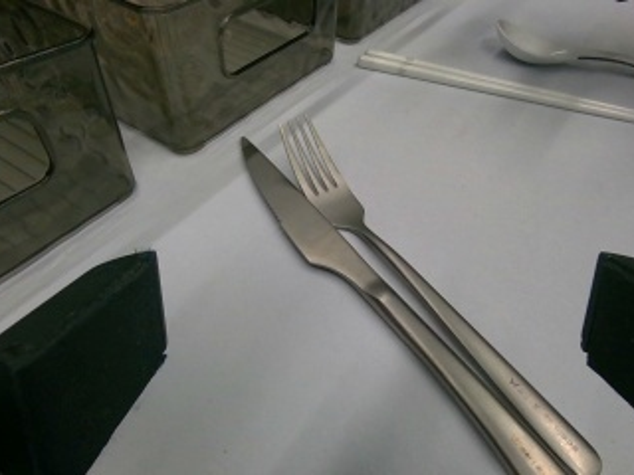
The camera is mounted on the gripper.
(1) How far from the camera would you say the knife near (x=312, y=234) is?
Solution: 0.202 metres
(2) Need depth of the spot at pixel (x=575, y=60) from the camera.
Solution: 0.338 metres
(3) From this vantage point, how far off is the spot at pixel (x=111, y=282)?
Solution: 0.072 metres
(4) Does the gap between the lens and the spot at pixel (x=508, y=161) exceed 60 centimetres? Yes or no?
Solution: no
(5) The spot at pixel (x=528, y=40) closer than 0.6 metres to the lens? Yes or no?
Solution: yes
